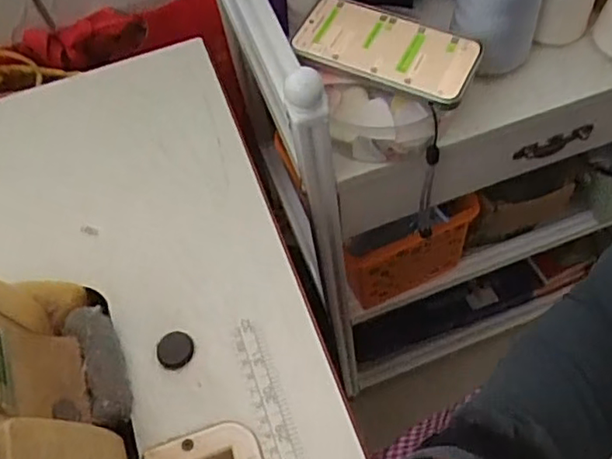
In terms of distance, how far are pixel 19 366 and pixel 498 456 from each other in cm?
26.8

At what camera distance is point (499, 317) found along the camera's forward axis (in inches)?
40.91

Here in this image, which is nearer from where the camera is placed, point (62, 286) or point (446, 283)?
point (62, 286)

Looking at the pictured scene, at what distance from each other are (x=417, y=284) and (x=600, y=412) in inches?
16.66

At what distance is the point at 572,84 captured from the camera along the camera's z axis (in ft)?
1.723

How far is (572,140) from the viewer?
59.0 cm

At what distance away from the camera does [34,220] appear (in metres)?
0.456

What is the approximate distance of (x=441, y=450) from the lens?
0.953 ft

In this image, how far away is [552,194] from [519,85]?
209 millimetres

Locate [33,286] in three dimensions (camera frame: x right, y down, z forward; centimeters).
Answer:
(-18.6, 4.0, 41.5)

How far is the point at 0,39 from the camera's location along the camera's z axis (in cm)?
67.7

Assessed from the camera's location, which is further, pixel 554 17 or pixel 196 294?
pixel 554 17

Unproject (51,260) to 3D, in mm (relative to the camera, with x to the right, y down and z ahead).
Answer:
(-186, 23, 444)

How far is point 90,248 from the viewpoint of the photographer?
45.2cm

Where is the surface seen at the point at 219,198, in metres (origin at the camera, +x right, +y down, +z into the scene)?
(-0.067, -0.024, 0.465)

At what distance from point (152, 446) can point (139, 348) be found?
2.67 inches

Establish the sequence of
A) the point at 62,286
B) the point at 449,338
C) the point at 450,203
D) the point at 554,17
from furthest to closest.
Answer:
the point at 449,338 → the point at 450,203 → the point at 554,17 → the point at 62,286

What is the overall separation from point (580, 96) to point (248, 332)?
36.1cm

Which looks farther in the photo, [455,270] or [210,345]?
[455,270]

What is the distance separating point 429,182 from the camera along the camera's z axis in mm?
524

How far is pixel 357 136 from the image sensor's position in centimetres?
48.1

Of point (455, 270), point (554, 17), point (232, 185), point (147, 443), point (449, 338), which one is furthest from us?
point (449, 338)

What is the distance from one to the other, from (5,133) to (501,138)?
42.5cm
